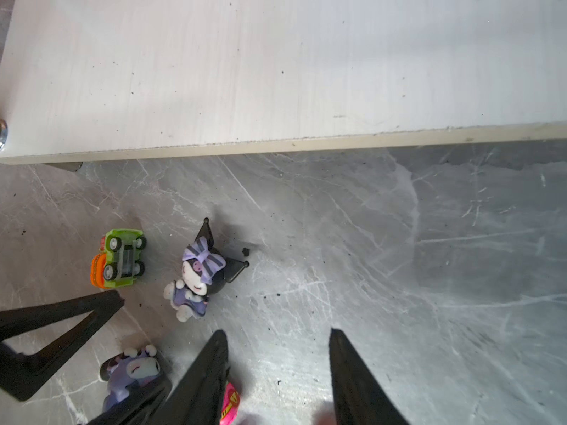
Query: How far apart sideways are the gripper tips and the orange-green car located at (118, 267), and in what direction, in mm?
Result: left by 134 mm
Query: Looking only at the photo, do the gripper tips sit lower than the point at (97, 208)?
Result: yep
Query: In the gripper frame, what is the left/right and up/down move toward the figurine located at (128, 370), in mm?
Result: left by 110 mm, down by 97 mm
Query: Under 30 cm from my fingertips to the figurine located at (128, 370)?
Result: yep
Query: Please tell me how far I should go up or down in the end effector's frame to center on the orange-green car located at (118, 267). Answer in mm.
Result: down by 50 mm
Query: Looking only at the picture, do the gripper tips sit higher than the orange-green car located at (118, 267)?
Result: nope
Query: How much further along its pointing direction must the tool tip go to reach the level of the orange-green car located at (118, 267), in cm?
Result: 10.1 cm
